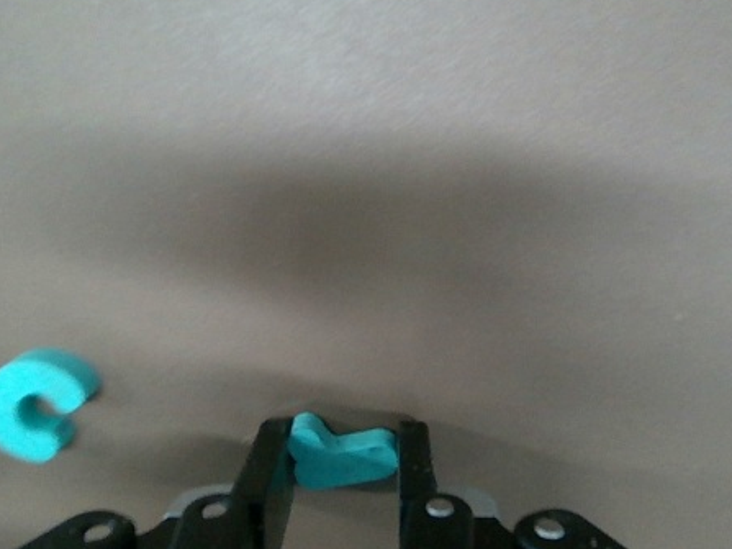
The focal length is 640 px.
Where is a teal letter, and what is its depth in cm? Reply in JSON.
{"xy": [339, 453], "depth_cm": 14.9}
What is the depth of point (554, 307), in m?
0.154
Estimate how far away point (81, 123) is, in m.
0.143
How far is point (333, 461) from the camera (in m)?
0.149
